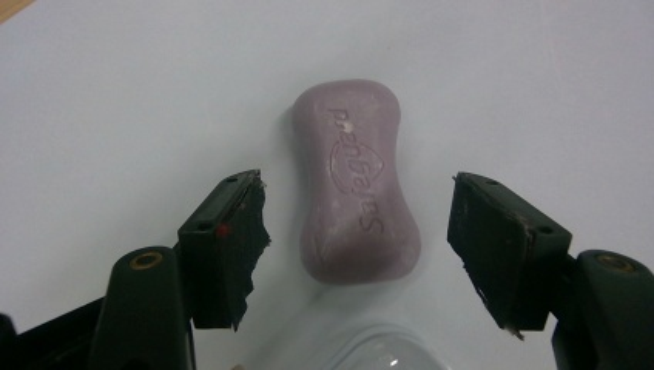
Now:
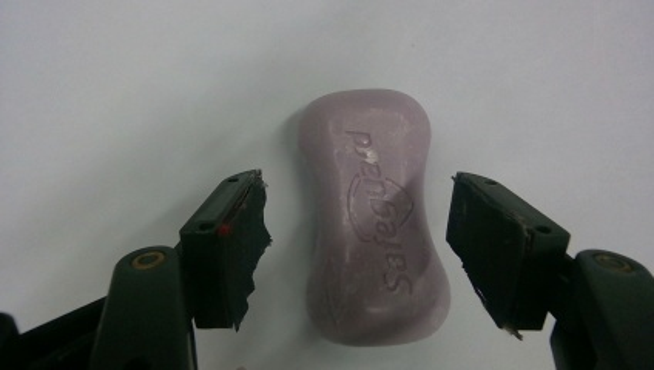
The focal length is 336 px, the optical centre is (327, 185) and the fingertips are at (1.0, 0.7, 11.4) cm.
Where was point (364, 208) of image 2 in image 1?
[343, 167]
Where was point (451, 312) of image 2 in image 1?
[421, 254]
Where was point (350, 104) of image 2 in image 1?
[331, 89]
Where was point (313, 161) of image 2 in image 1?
[302, 134]
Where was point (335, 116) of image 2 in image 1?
[319, 99]
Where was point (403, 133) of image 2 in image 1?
[374, 109]
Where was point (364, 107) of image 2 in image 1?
[342, 90]
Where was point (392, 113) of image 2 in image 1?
[365, 94]
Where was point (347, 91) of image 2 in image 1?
[332, 82]
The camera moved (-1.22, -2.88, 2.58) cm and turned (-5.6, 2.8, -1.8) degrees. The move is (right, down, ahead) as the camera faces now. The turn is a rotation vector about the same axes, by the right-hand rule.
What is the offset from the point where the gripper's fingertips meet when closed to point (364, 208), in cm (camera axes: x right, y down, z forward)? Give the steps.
In image 1: (343, 167)
Lens distortion: small
With the camera's turn undone = (343, 167) rotated by (5.6, -2.8, 1.8) degrees = (328, 134)
Disparity in y = 134 - 208 = -74 px
Pixels from centre = 134 - 185 = -51 px
Depth = (focal length * move down - pixels from centre * move ahead) / disparity = (336 * (-2.88) - (-51) * 2.58) / (-74) = (-967.68 - (-131.58)) / (-74) = -836.1 / (-74) = 11.3 cm
Right of the camera = (x - centre x) * depth / focal length = (364 - 327) * 11.3 / 336 = 1.2 cm
Down from the camera = (y - centre y) * depth / focal length = (208 - 185) * 11.3 / 336 = 0.8 cm
From the fingertips = (right, down, depth) - fingertips = (1.2, 0.8, 11.3) - (1.0, 0.7, 11.4) = (0.2, 0.1, -0.1) cm
Would closing now pinch that exact spot? yes
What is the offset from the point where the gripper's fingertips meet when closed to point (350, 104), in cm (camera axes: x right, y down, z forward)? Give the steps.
In image 1: (331, 89)
Lens distortion: small
With the camera's turn undone = (331, 89) rotated by (5.6, -2.8, 1.8) degrees = (318, 52)
Disparity in y = 52 - 104 = -52 px
Pixels from centre = 52 - 185 = -133 px
Depth = (focal length * move down - pixels from centre * move ahead) / disparity = (336 * (-2.88) - (-133) * 2.58) / (-52) = (-967.68 - (-343.14)) / (-52) = -624.54 / (-52) = 12.0 cm
Right of the camera = (x - centre x) * depth / focal length = (350 - 327) * 12.0 / 336 = 0.8 cm
Down from the camera = (y - centre y) * depth / focal length = (104 - 185) * 12.0 / 336 = -2.9 cm
From the fingertips = (right, down, depth) - fingertips = (0.8, -2.9, 12.0) - (1.0, 0.7, 11.4) = (-0.2, -3.6, 0.6) cm
Would closing now pinch that exact spot? no
